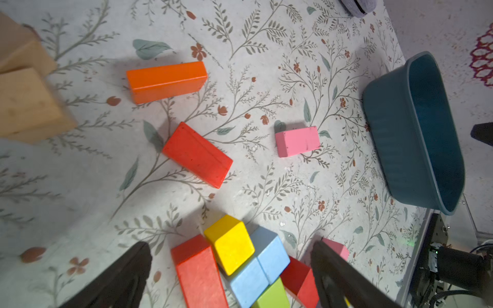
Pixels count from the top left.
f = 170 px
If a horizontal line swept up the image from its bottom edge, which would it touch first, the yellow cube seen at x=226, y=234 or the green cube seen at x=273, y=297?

The green cube.

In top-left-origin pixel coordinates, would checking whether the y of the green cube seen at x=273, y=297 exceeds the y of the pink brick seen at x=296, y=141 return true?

Yes.

